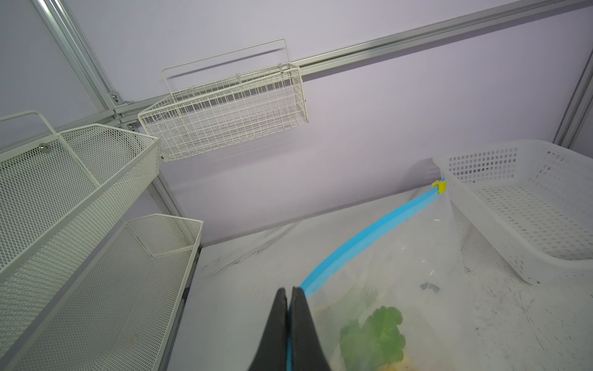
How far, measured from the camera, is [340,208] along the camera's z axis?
67.8cm

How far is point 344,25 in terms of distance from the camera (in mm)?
433

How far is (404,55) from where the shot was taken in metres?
0.487

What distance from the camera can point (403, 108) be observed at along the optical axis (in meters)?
0.548

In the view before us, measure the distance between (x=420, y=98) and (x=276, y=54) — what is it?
383 mm

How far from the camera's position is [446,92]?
0.542m

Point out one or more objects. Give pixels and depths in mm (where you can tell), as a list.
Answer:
- zipper (369, 237)
- white perforated basket (481, 164): 571 mm

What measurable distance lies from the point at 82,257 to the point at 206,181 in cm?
38.3

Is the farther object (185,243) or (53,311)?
(185,243)

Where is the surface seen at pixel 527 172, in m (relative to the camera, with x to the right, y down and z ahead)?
(0.622, -0.025, 0.549)

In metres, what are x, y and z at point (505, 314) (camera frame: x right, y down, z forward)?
(0.357, 0.205, 0.347)

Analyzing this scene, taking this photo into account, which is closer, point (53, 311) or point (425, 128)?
point (53, 311)

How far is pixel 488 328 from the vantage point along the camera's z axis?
338mm

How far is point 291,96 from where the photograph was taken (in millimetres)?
478

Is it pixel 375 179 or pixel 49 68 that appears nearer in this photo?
pixel 49 68

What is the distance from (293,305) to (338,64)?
1.584 feet

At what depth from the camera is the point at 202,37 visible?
1.361 ft

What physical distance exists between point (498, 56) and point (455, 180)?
0.316m
